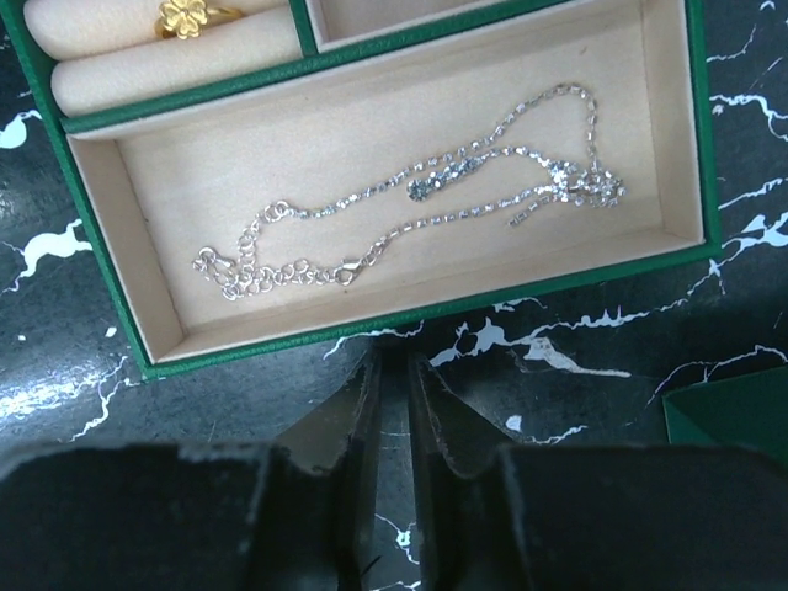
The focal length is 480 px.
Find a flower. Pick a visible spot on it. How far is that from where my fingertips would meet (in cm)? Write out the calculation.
Where the fingertips would meet: pixel (393, 363), depth ≈ 14.9 cm
Flower: pixel (185, 17), depth ≈ 10.8 cm
Ahead = object depth − fingertip depth = 10.8 − 14.9 = -4.1 cm
Right of the fingertips ≈ -4.7 cm
Down from the fingertips ≈ -8.3 cm
Distance = √(ahead² + right² + down²) = √((-4.1)² + (-4.7)² + (-8.3)²) = 10.4 cm
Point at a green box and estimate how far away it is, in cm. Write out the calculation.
Position in the image: (458, 27)
Opposite edges: (69, 188), (714, 188)
Size in pixels = 714 − 69 = 645 px
Physical size ≈ 15.8 cm
Distance = focal length × physical size ÷ size in pixels = 480 × 15.8 ÷ 645 = 11.8 cm
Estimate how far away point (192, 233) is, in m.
0.142
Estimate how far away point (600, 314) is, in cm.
14.7
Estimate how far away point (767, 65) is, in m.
0.129
